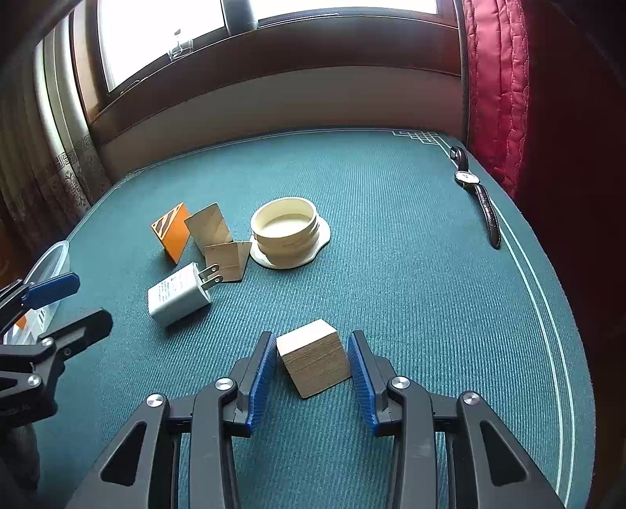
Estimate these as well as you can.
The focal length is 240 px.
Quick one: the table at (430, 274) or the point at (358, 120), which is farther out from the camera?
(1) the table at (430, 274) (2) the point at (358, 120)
(2)
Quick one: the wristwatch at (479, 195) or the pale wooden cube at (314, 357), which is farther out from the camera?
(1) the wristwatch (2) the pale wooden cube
(1)
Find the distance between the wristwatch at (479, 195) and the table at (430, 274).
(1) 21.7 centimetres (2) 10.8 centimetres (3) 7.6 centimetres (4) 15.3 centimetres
(2)
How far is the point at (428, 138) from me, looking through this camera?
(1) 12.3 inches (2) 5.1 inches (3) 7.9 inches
(1)
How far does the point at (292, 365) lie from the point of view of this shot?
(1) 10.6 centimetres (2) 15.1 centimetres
(1)
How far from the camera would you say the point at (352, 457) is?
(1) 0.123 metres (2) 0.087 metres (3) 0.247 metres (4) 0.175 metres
(2)
